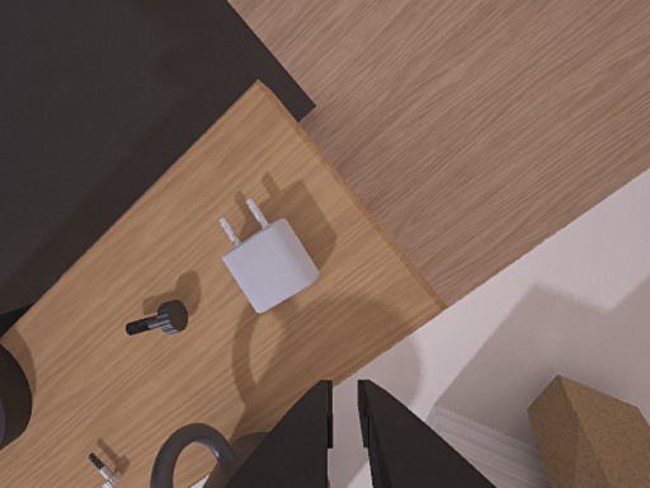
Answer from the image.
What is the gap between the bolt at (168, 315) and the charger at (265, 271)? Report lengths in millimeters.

43 mm.

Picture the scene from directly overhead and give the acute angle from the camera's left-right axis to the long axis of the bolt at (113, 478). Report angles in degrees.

48°.

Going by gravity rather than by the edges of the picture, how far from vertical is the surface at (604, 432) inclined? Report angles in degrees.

16°.

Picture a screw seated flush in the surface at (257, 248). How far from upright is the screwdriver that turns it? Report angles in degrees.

0°.

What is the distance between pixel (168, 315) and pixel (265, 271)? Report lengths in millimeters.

65 mm.

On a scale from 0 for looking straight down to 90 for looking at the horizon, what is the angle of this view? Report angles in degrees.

13°.

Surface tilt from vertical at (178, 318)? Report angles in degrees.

0°.

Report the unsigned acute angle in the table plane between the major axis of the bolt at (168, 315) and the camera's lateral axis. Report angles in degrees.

18°.

